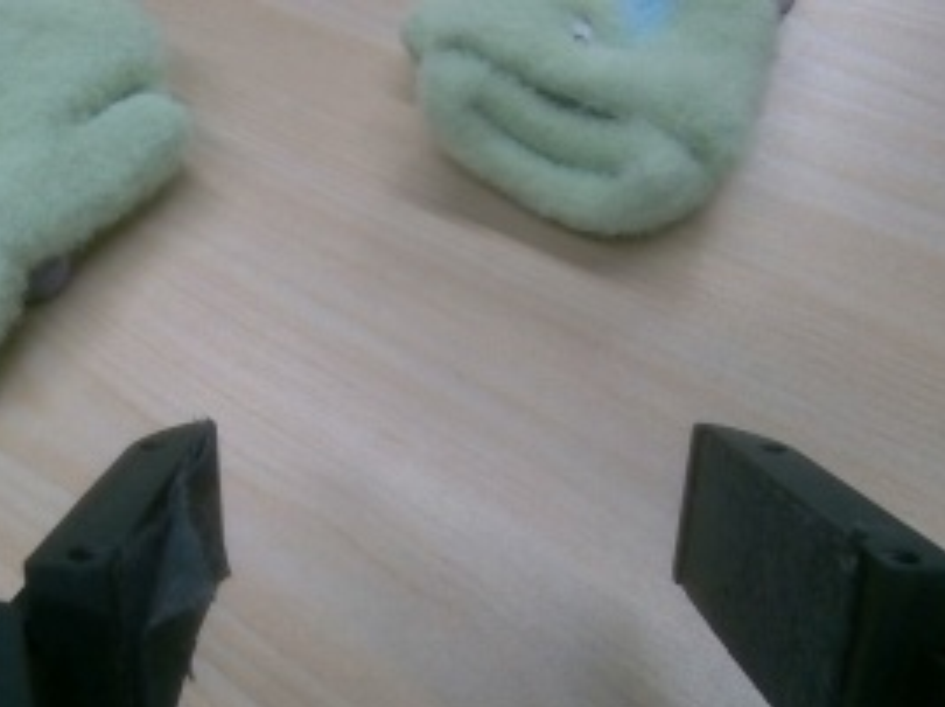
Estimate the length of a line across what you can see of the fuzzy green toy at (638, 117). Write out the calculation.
True size ≈ 6.6 cm
Edges: (428, 117), (754, 117)
Size in the image = 754 - 428 = 326 px
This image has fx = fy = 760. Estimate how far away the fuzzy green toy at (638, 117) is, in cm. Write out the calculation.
Depth = focal length × true size / size in the image = 760 × 6.6 / 326 = 15.4 cm
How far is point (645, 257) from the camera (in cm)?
16.2
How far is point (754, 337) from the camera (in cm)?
15.0
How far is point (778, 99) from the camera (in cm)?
18.2
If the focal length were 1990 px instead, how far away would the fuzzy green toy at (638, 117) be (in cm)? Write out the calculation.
Depth = focal length × true size / size in the image = 1990 × 6.6 / 326 = 40.3 cm
